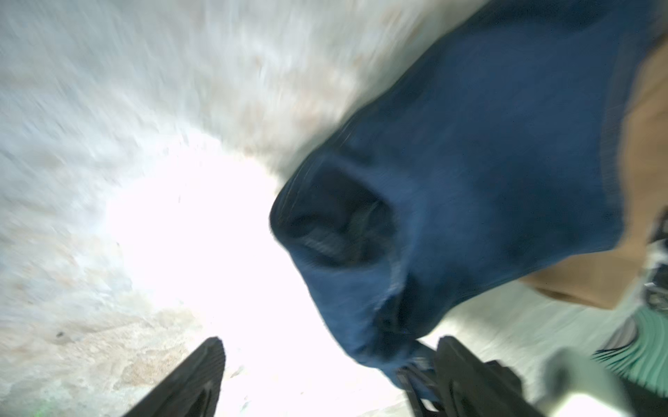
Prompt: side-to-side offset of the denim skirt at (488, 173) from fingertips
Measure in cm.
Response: 13.2cm to the right, approximately.

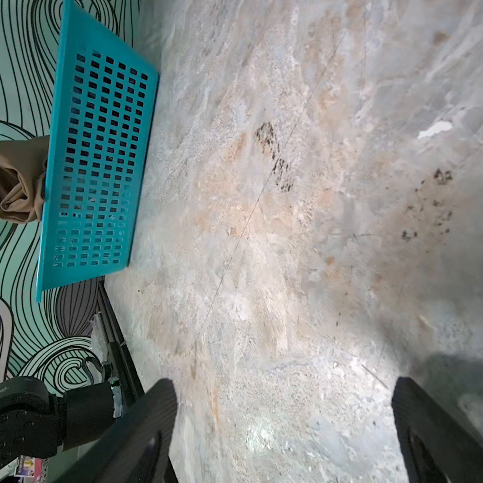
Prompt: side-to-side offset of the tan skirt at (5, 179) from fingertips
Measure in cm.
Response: 32.3cm to the left, approximately.

